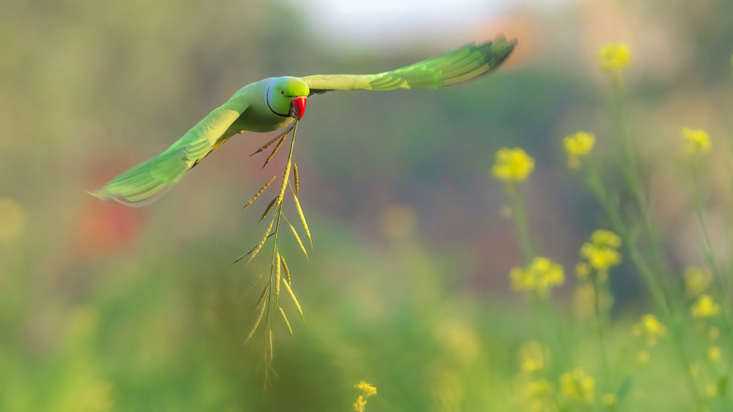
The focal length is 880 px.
Q: What length does the green parakeet have? (Unit: inches) No need to be exact. Just the number.
A: 16
Q: For this image, determine the depth of the green parakeet. (Unit: inches) No need to be exact. Just the number.
A: 31
